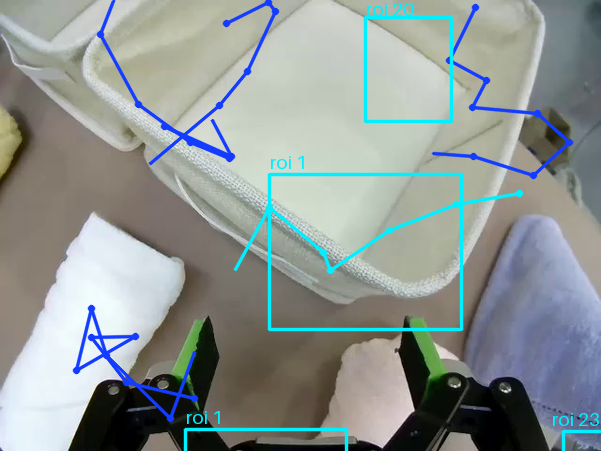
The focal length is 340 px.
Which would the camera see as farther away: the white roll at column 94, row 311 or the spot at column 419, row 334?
The white roll at column 94, row 311
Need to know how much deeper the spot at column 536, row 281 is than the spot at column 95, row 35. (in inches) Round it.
About 3 inches
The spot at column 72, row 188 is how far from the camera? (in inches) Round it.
About 10 inches
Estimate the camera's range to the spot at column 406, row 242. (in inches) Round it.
About 8 inches
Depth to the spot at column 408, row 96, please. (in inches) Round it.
About 12 inches
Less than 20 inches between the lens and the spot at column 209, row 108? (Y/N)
Y
